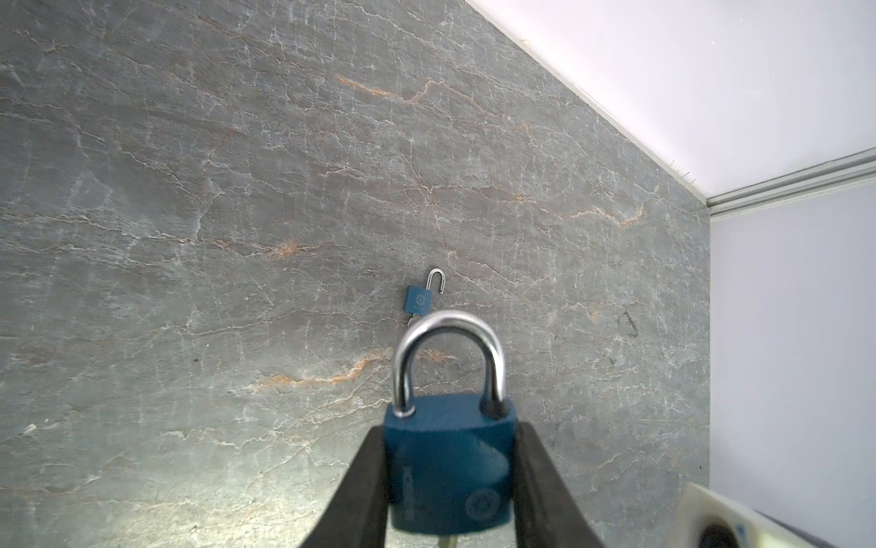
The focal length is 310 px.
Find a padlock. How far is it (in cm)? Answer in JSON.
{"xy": [448, 440], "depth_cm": 8.0}
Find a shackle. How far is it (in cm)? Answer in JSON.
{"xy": [460, 322], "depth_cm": 8.3}
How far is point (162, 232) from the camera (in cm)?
22.6
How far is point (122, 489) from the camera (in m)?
0.20
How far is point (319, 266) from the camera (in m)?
0.27
